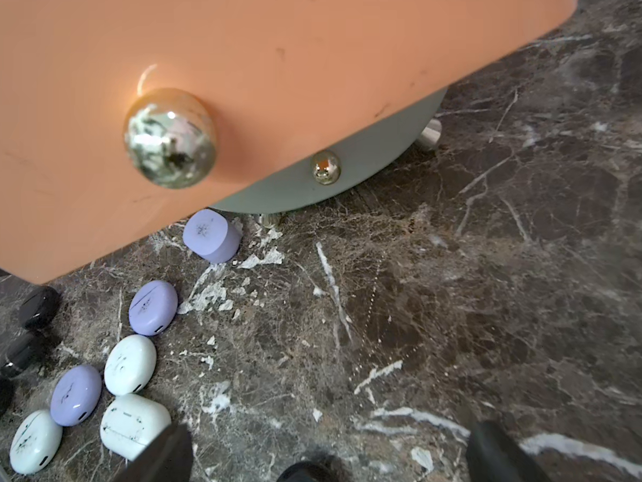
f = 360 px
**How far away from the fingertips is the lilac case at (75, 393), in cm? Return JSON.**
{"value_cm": 33.3}

